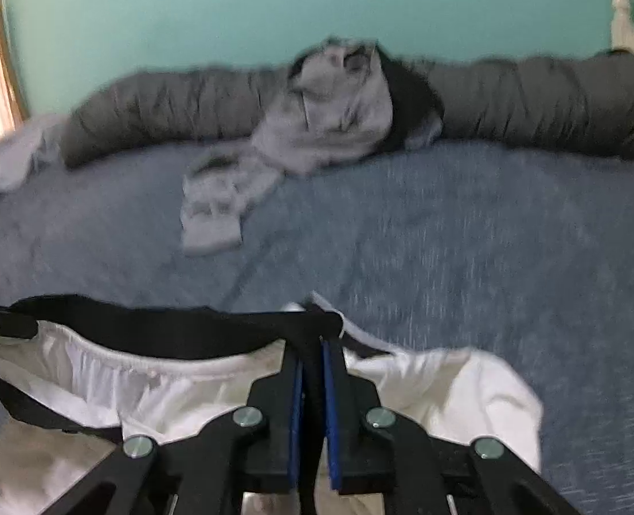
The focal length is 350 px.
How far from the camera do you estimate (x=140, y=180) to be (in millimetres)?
684

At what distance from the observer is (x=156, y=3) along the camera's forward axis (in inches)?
39.06

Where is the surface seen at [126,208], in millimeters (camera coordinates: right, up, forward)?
(-346, 90, 572)

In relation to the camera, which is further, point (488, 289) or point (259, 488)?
point (488, 289)

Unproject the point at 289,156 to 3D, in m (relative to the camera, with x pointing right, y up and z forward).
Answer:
(-0.051, 0.190, 0.642)

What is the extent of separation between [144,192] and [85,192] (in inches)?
8.62

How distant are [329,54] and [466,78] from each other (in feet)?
1.043

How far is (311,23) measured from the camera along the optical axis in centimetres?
94.4

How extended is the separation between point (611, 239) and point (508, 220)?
6.38 inches

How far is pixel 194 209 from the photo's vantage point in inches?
20.15

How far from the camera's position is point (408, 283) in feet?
1.123

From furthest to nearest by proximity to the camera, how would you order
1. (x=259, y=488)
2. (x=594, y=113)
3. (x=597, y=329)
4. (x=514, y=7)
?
(x=514, y=7) > (x=594, y=113) > (x=597, y=329) > (x=259, y=488)

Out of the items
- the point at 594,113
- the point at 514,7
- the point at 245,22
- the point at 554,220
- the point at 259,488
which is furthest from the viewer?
the point at 245,22

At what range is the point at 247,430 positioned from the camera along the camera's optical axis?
72mm

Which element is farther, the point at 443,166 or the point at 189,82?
the point at 189,82

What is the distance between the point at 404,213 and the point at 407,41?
76.0cm

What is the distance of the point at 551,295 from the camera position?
298mm

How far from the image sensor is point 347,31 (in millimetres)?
936

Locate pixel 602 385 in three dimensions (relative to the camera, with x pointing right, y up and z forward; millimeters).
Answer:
(231, -102, 201)

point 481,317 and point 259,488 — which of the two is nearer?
point 259,488

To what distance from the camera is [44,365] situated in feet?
0.624

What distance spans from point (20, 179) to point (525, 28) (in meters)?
1.753

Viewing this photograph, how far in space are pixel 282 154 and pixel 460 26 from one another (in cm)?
72.6
